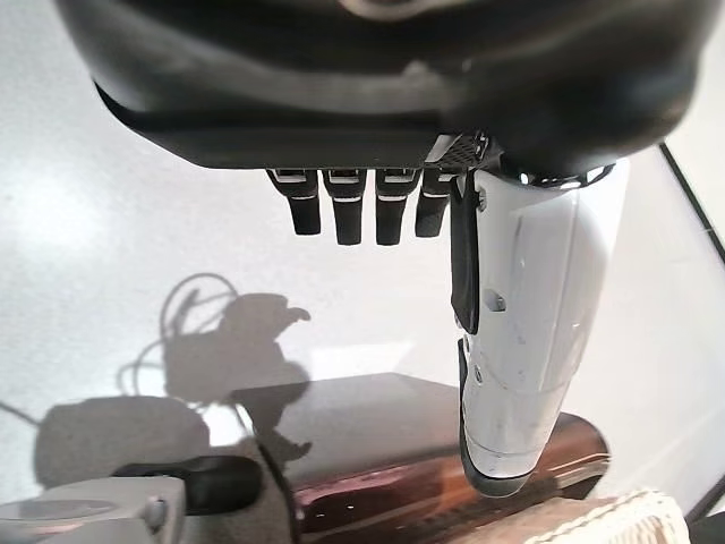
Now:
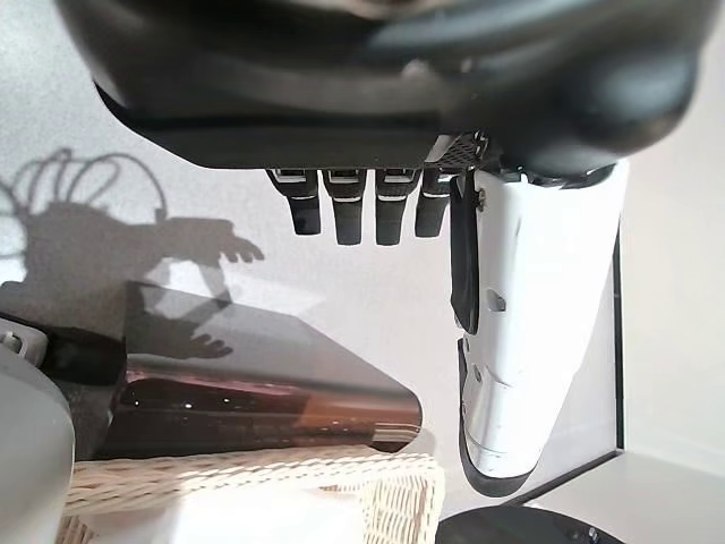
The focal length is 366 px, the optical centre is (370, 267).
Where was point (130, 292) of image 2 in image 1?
[241, 403]
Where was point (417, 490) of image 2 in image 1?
[649, 533]
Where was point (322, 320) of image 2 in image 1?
[422, 367]
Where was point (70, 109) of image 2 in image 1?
[138, 252]
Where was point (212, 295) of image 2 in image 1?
[311, 378]
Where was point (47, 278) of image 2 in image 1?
[165, 415]
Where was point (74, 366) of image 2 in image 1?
[210, 495]
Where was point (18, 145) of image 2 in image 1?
[104, 300]
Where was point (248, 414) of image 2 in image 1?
[424, 501]
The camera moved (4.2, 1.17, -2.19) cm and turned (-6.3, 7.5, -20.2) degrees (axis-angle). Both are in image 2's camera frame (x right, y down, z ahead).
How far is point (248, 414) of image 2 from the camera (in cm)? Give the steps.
Same point in image 1: (424, 501)
Lens distortion: small
Corrected for the turn = (424, 501) rotated by (6.3, -7.5, 20.2) degrees = (303, 445)
Disparity in x = 303 − 248 = 55 px
Pixels from centre = 303 − 370 = -67 px
Depth = (focal length × move right − pixels from centre × move ahead) / disparity = (366 × 4.2 − (-67) × (-2.19)) / 55 = (1537.2 − 146.73) / 55 = 1390.47 / 55 = 25.3 cm
